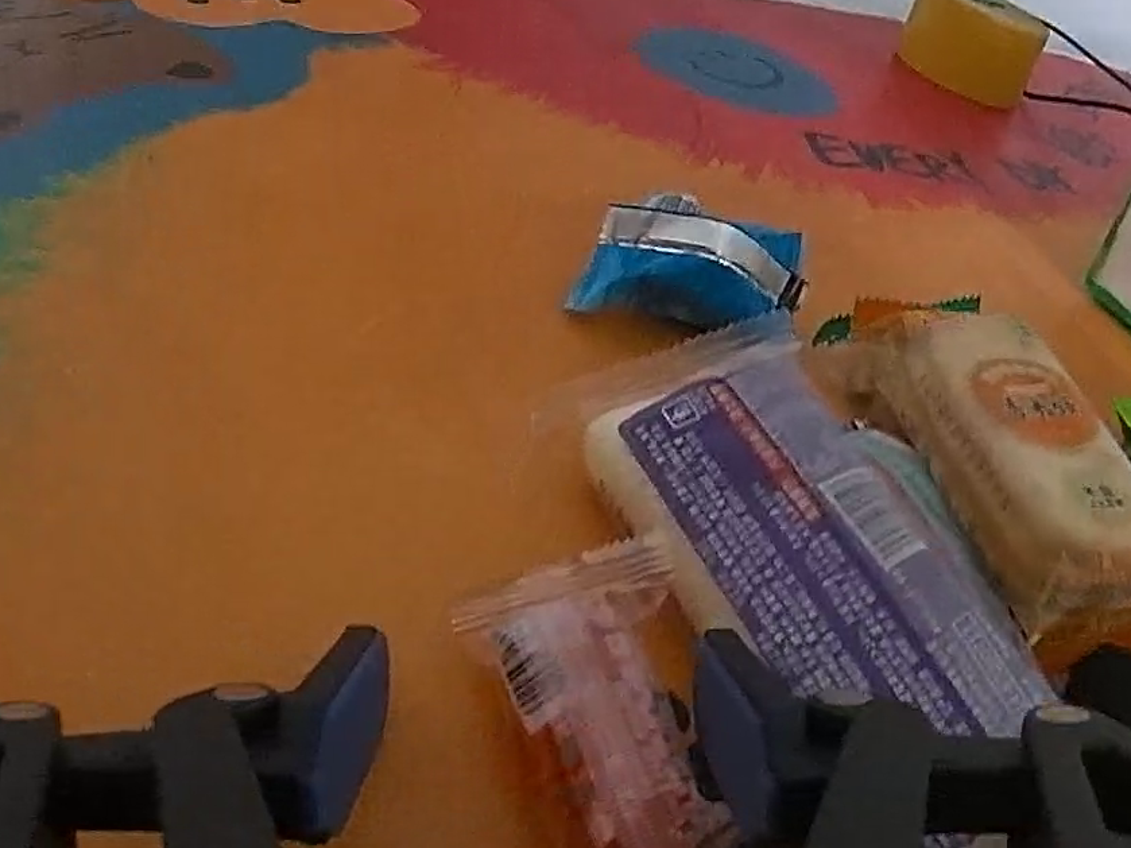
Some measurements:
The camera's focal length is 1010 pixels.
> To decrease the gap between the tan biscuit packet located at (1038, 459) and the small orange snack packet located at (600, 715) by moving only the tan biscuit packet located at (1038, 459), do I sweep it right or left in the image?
left
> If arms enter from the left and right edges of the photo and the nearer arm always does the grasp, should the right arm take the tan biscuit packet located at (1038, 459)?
yes
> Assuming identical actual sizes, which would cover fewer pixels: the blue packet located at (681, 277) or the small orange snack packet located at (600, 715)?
the blue packet
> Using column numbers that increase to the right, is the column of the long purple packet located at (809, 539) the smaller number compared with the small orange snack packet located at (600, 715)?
no
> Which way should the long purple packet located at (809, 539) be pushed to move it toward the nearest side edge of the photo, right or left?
right
